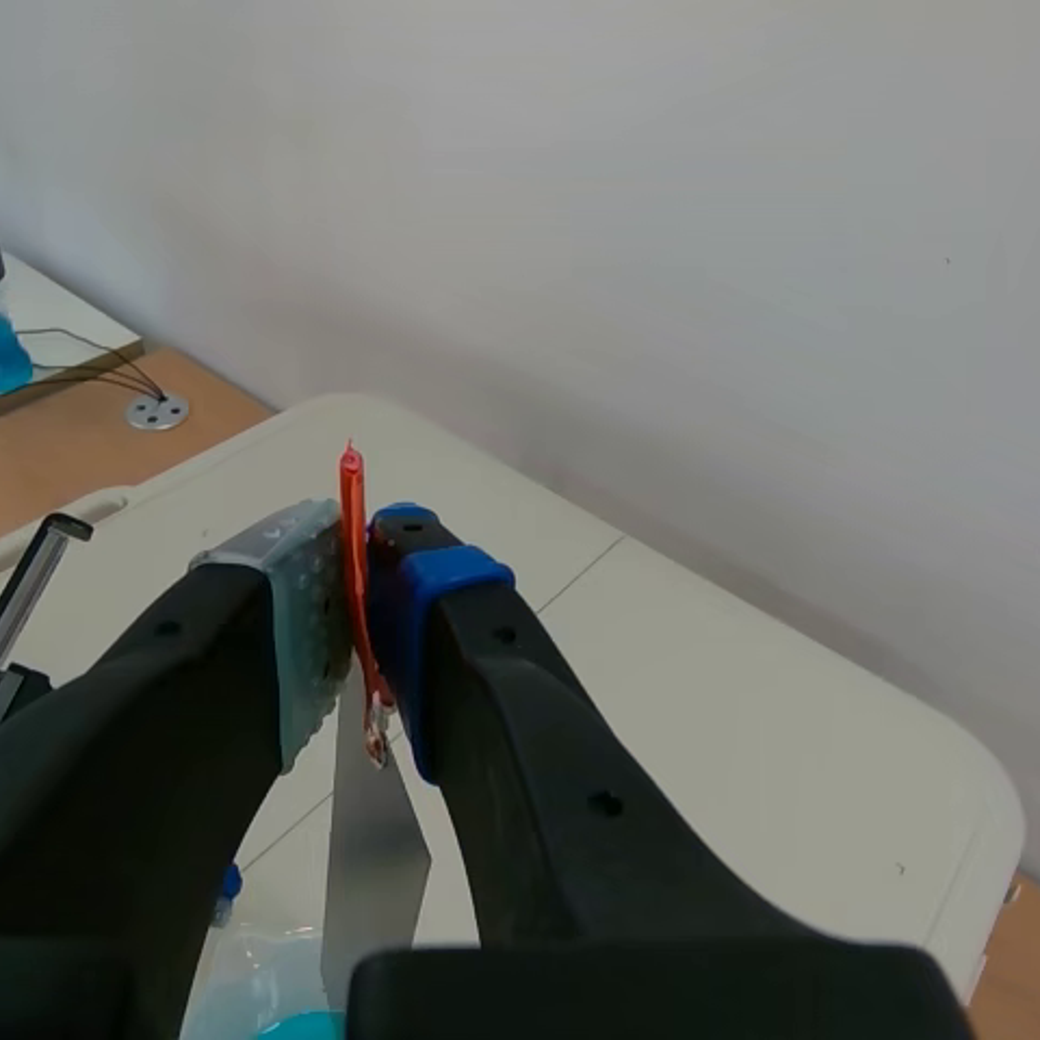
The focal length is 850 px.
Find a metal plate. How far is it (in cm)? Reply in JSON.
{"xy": [150, 412], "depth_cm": 104.3}
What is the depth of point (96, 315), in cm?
117.1
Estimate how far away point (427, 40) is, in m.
0.66
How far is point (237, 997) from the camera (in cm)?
29.8
